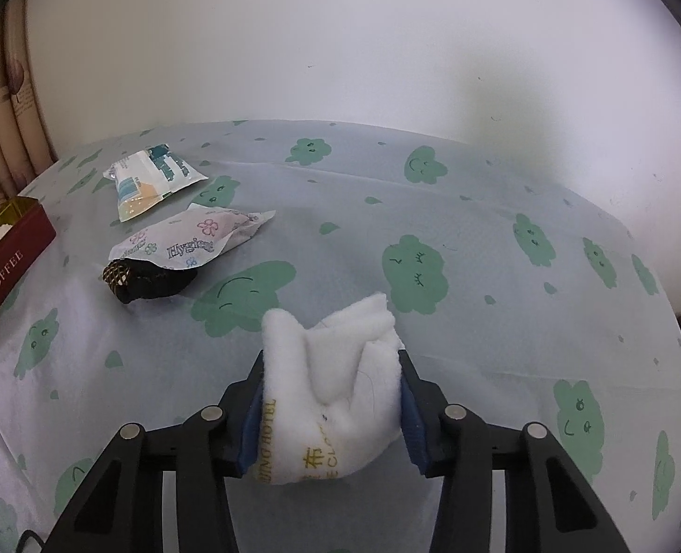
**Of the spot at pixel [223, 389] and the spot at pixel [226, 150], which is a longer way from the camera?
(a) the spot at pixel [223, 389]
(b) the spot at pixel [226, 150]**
b

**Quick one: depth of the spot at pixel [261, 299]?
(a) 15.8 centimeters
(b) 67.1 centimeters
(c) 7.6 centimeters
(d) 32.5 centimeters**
a

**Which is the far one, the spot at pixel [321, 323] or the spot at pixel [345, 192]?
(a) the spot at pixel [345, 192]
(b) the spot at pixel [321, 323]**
a

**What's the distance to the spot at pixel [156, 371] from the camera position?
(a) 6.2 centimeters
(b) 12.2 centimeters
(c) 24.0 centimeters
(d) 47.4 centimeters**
b

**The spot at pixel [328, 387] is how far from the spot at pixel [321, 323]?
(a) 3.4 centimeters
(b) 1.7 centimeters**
a

